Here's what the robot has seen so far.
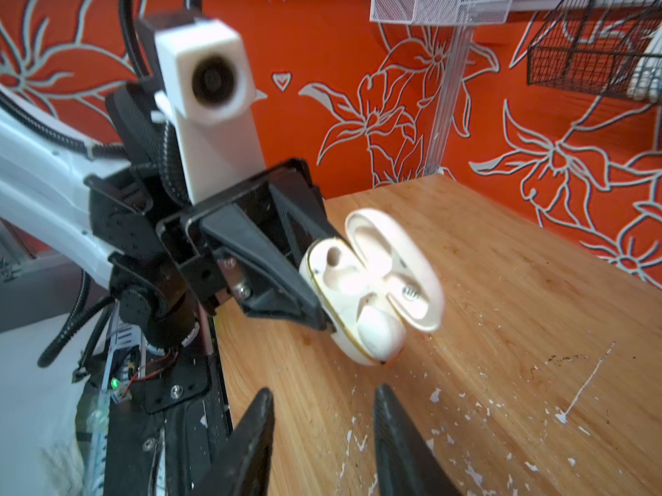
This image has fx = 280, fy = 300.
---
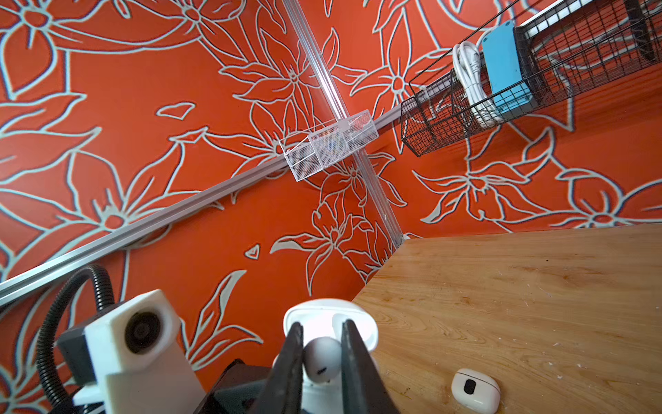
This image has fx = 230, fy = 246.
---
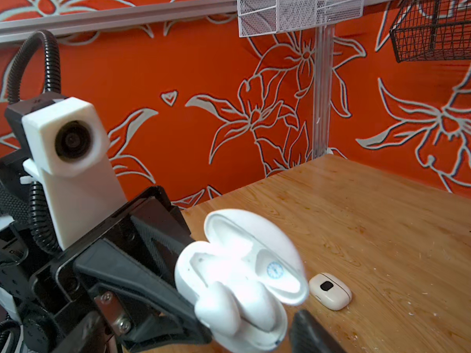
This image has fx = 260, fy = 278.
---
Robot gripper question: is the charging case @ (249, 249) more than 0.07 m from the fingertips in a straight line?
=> No.
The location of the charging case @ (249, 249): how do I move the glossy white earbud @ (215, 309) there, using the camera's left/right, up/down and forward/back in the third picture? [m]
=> 0.015 m to the right, 0.015 m up, 0.017 m forward.
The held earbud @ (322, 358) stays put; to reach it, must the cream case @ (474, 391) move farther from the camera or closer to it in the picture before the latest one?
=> Closer.
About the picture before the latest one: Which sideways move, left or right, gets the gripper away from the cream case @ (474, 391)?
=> Left.
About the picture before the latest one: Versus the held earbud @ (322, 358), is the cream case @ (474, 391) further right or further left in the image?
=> Right.
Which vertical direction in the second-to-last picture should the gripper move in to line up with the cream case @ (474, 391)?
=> Down.
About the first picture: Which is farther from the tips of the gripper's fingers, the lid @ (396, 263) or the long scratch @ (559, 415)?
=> The long scratch.
